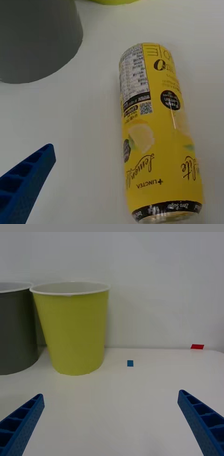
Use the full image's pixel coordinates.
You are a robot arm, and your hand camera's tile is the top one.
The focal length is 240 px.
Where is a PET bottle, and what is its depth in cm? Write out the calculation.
Location: (156, 126)
Opposite edges: (124, 162), (195, 156)
Apparent size = sqrt((195 - 124)^2 + (162 - 156)^2) = 71 px
Physical size ≈ 5.9 cm
Depth = focal length * physical size / apparent size = 240 * 5.9 / 71 = 19.9 cm
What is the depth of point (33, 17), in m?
0.270
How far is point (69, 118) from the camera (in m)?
0.285
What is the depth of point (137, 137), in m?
0.198
